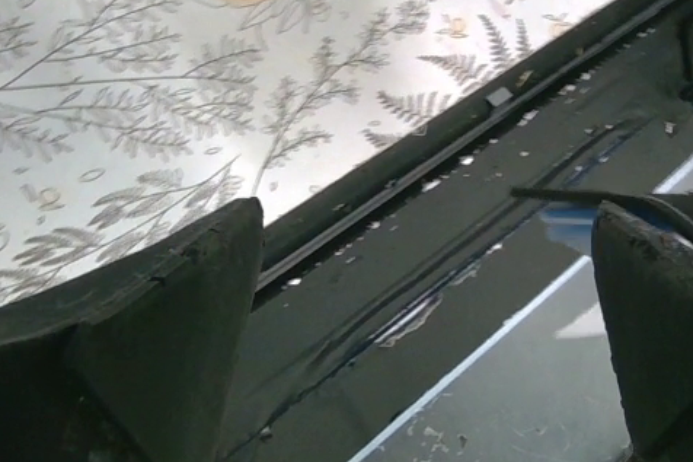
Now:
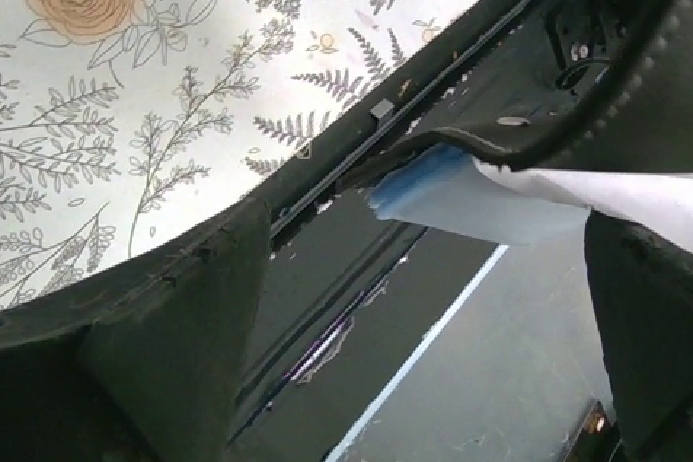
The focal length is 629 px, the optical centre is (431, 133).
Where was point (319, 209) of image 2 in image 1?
[425, 187]
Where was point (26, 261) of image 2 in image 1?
[166, 197]
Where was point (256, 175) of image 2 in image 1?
[373, 147]
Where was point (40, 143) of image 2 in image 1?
[190, 93]
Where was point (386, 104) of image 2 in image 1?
[504, 92]
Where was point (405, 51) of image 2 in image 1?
[532, 44]
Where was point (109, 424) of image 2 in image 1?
on the gripper
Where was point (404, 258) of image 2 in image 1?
[498, 245]
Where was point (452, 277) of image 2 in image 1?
[540, 271]
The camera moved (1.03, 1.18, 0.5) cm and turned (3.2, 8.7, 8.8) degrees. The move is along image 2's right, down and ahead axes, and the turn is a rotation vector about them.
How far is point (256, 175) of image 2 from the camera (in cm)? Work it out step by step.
Same point in image 1: (373, 147)
Lens distortion: small
Corrected for the turn = (373, 147) rotated by (-3.2, -8.7, -8.8) degrees = (280, 199)
Disparity in x = 280 - 256 = 24 px
Pixels from centre = 280 - 431 = -151 px
Depth = (focal length * move right - pixels from centre * move ahead) / disparity = (629 * 1.03 - (-151) * 0.5) / 24 = (647.87 - (-75.5)) / 24 = 723.37 / 24 = 30.1 cm
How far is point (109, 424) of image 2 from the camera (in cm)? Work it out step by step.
Same point in image 1: it moves with the camera, so can't triangulate
Estimated depth ≈ 7.7 cm
